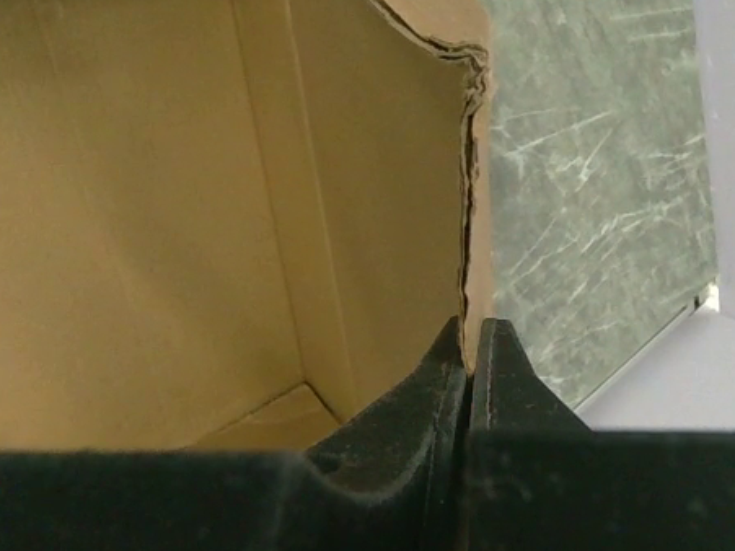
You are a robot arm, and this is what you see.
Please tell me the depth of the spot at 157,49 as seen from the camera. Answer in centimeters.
34.5 centimeters
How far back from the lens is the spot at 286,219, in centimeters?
38.8 centimeters
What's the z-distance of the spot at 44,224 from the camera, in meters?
0.350 meters
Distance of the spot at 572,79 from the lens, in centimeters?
47.3 centimeters
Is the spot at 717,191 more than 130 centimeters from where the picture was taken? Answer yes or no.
no
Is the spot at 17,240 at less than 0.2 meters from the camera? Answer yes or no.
no
